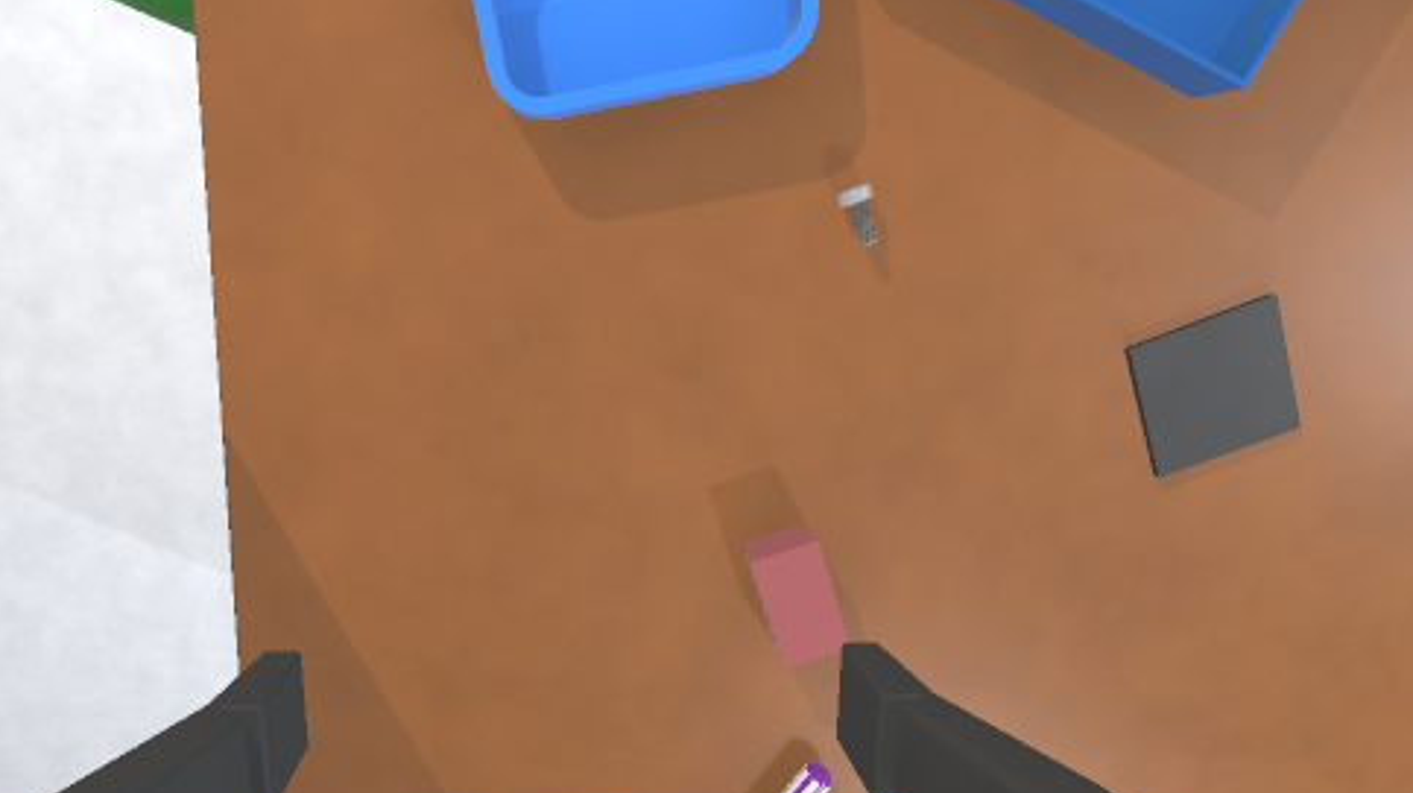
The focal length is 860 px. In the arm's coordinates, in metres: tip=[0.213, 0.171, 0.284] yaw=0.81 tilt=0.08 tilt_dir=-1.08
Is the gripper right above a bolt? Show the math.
Bolt: pixel (861, 212)
Spot straight below the gripper: (584, 376)
Gap right in the picture ≈ 0.131 m
Gap up in the picture ≈ 0.080 m
Picture right, in the arm's axes = (cos(yaw), sin(yaw)) = (cos(0.81), sin(0.81)) = (0.689, 0.724)
Picture up, in the arm's axes = (-sin(yaw), cos(yaw)) = (-0.724, 0.689)
Move = gap right × picture right + gap up × picture up = 0.131 × (0.689, 0.724) + 0.080 × (-0.724, 0.689) = (0.032, 0.150) m
Target = tip + move = (0.213, 0.171) + (0.032, 0.150) = (0.245, 0.321) m
Length of the move = √(0.032² + 0.150²) = 0.153 m
Lined up (within 0.02 m)? 0.153 ≥ 0.02, so no
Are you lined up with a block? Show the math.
Block: pixel (797, 595)
Spot straight below the gripper: (584, 376)
Gap right in the picture ≈ 0.110 m
Gap up in the picture ≈ -0.110 m
Picture right, in the arm's axes = (cos(yaw), sin(yaw)) = (cos(0.81), sin(0.81)) = (0.689, 0.724)
Picture up, in the arm's axes = (-sin(yaw), cos(yaw)) = (-0.724, 0.689)
Move = gap right × picture right + gap up × picture up = 0.110 × (0.689, 0.724) + (-0.110) × (-0.724, 0.689) = (0.155, 0.004) m
Target = tip + move = (0.213, 0.171) + (0.155, 0.004) = (0.368, 0.175) m
Length of the move = √(0.155² + 0.004²) = 0.155 m
Lined up (within 0.02 m)? 0.155 ≥ 0.02, so no
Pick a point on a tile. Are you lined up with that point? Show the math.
Tile: pixel (1215, 384)
Spot straight below the gripper: (584, 376)
Gap right in the picture ≈ 0.318 m
Gap up in the picture ≈ -0.005 m
Picture right, in the arm's axes = (cos(yaw), sin(yaw)) = (cos(0.81), sin(0.81)) = (0.689, 0.724)
Picture up, in the arm's axes = (-sin(yaw), cos(yaw)) = (-0.724, 0.689)
Move = gap right × picture right + gap up × picture up = 0.318 × (0.689, 0.724) + (-0.005) × (-0.724, 0.689) = (0.223, 0.227) m
Target = tip + move = (0.213, 0.171) + (0.223, 0.227) = (0.436, 0.398) m
Length of the move = √(0.223² + 0.227²) = 0.318 m
Lined up (within 0.02 m)? 0.318 ≥ 0.02, so no
